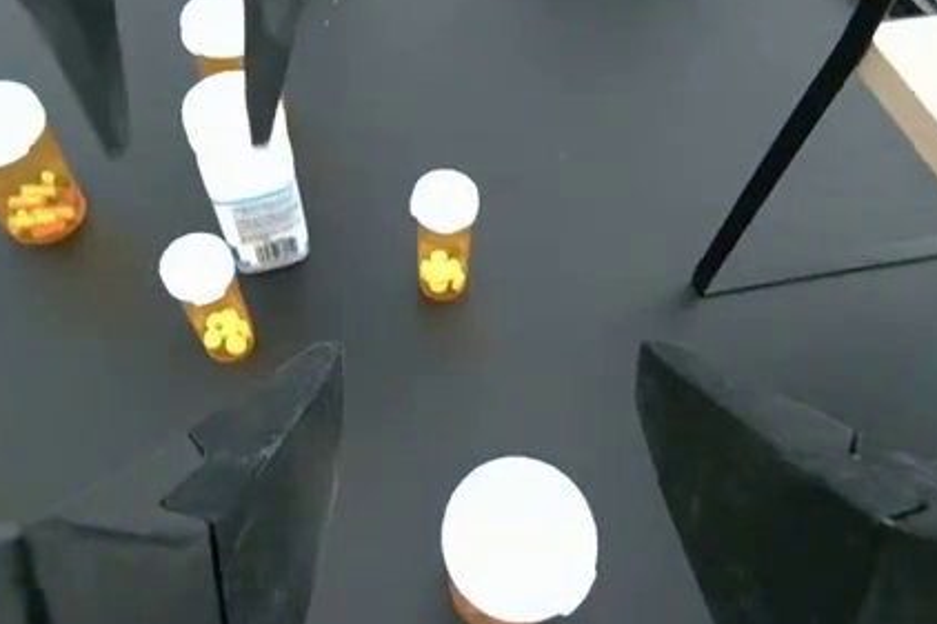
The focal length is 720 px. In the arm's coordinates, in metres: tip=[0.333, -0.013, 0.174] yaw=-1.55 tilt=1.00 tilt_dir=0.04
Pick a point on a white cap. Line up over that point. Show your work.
White cap: at (518, 520)
Going straight down, the gripper lands at: (467, 558)
Error right in the picture ≈ 0.015 m
Error up in the picture ≈ 0.011 m
Picture right, in the arm's axes = (cos(yaw), sin(yaw)) = (cos(-1.55), sin(-1.55)) = (0.021, -1.000)
Picture up, in the arm's axes = (-sin(yaw), cos(yaw)) = (1.000, 0.021)
Move = error right × picture right + error up × picture up = 0.015 × (0.021, -1.000) + 0.011 × (1.000, 0.021) = (0.011, -0.015) m
Target = tip + move = (0.333, -0.013) + (0.011, -0.015) = (0.344, -0.028) m
Distance to move = √(0.011² + (-0.015)²) = 0.019 m
Already lined up (within 0.02 m)? 0.019 < 0.02, so yes
